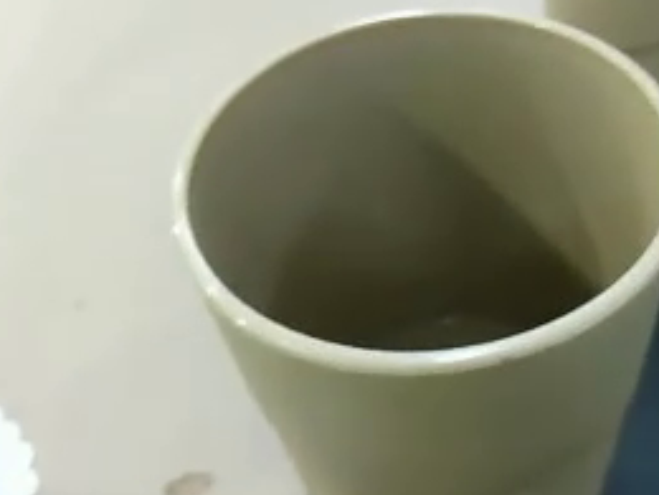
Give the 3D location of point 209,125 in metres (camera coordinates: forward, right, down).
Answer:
(0.165, -0.022, -0.022)

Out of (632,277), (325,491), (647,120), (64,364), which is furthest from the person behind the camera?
(64,364)

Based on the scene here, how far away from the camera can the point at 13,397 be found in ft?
1.09

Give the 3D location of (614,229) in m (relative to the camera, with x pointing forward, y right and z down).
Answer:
(0.181, 0.057, -0.003)

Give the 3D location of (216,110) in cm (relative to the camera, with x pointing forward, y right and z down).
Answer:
(16.6, -2.1, -2.5)

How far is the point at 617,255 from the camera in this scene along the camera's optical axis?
184 mm

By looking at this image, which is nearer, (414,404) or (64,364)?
(414,404)

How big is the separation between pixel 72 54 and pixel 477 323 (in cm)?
33.2

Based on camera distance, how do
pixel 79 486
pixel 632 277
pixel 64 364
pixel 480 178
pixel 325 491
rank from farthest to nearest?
1. pixel 64 364
2. pixel 79 486
3. pixel 480 178
4. pixel 325 491
5. pixel 632 277

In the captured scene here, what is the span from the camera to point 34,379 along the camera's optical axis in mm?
337

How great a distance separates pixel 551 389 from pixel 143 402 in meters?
0.22

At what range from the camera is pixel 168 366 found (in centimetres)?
33.3

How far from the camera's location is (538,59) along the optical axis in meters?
0.17

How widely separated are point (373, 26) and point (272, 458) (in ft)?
0.55

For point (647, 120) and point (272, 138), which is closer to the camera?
point (647, 120)

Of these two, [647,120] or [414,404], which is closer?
[414,404]

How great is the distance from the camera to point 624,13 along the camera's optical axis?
0.763 ft

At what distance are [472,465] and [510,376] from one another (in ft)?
0.08

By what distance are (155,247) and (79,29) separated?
18.8 cm

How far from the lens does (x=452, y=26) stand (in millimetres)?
177

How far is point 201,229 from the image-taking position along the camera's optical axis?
0.16 metres

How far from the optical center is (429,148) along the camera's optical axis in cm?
19.6

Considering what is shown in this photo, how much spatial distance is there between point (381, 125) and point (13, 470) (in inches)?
7.88
